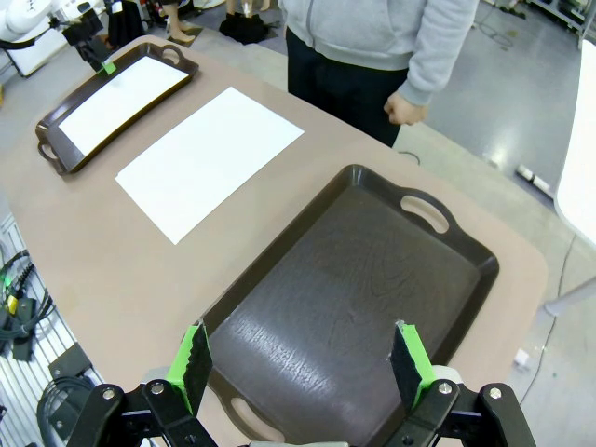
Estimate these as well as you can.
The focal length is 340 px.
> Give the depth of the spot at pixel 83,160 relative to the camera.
57.2 cm
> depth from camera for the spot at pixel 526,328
42.0 cm
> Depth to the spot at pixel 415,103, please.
66.2 cm
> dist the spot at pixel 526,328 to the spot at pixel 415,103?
49.8 cm
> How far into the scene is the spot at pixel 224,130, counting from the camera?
60.6 cm
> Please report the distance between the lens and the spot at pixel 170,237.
50.9 cm
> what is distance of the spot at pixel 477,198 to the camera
158.8 cm
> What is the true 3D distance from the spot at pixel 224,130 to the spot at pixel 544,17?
462.0 cm
